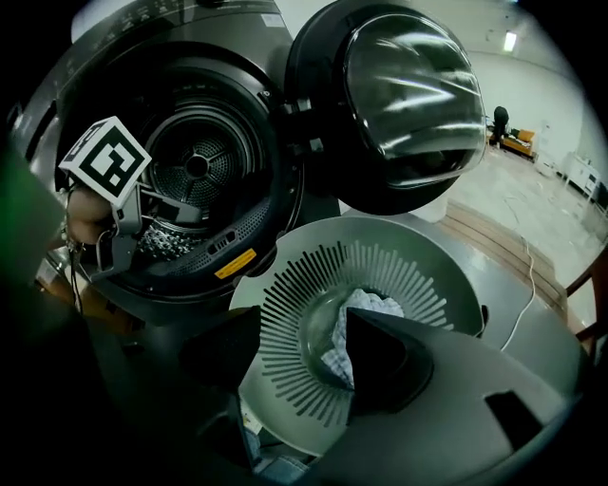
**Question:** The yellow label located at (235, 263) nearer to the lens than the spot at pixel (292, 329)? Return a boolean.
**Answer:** True

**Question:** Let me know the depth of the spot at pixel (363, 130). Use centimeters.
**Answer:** That's 15 cm.

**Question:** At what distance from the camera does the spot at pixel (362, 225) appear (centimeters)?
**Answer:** Close to 25 cm.

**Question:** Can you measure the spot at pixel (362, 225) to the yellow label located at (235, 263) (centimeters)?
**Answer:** Somewhere around 27 cm.

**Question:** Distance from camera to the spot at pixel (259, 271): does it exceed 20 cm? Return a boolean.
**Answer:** True

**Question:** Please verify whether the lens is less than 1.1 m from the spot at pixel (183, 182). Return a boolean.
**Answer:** True

